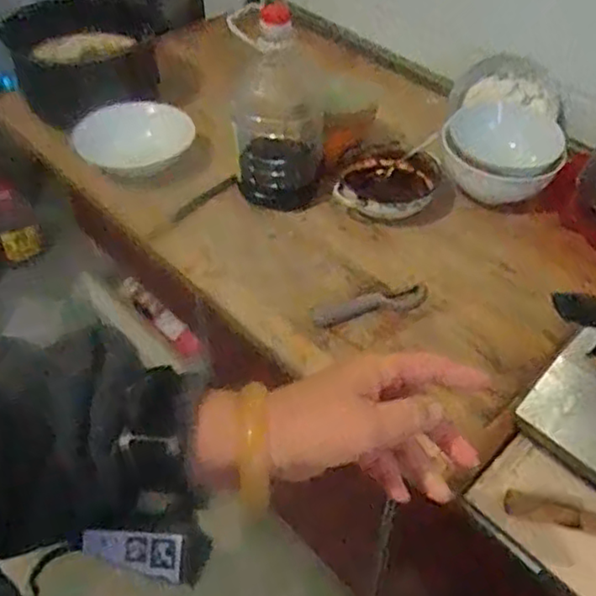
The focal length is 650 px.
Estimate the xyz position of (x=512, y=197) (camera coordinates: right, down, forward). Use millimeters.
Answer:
(312, -146, 931)

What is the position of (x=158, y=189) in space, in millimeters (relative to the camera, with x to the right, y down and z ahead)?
(-222, -173, 1048)

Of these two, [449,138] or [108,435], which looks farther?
[449,138]

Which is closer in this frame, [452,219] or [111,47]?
[452,219]

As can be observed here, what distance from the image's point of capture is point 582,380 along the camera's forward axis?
0.677 m

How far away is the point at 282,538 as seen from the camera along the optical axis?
4.600 feet

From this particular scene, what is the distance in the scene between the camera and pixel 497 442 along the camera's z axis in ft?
2.330

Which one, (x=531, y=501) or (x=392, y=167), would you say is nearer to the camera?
(x=531, y=501)

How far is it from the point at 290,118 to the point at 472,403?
0.459 metres

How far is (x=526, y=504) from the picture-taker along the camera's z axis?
67.2 centimetres

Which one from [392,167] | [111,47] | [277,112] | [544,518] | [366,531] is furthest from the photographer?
[366,531]

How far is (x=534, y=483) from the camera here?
2.234 ft

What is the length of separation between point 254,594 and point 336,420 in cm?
116.9

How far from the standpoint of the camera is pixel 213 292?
2.884ft

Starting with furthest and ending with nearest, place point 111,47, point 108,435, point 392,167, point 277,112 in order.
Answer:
point 111,47, point 392,167, point 277,112, point 108,435

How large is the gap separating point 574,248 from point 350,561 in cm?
80.8

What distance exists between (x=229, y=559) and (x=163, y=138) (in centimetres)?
87.9

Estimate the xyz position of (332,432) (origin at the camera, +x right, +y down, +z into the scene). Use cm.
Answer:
(2.0, 7.6, 37.1)

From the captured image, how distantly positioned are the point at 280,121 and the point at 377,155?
0.173 metres

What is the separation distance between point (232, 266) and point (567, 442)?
0.478 meters

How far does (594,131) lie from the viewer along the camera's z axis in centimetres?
101.6

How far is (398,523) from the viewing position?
1359 mm

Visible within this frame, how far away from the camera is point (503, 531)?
65.2 cm
